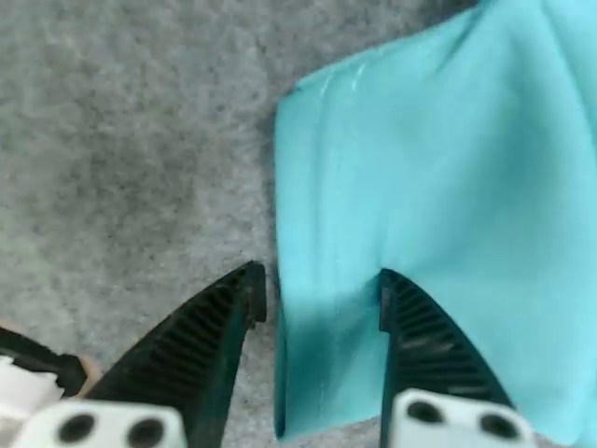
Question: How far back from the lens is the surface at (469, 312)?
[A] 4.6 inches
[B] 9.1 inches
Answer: A

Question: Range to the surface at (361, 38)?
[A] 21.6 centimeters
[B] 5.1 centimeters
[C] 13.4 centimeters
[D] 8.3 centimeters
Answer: D

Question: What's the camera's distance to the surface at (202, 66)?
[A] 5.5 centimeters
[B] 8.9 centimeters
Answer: B

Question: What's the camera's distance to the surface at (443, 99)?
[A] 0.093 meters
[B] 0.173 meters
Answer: A

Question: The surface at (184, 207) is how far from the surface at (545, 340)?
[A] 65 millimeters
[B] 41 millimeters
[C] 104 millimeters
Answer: C

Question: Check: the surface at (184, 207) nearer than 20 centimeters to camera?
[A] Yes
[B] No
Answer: A

